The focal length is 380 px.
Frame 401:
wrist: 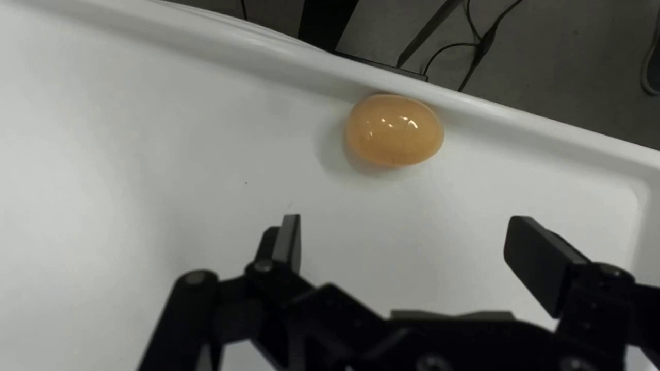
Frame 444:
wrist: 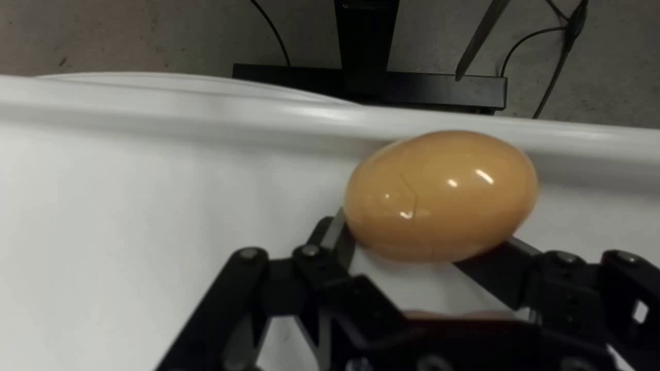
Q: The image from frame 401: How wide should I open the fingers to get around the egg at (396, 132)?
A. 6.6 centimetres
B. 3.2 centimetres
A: A. 6.6 centimetres
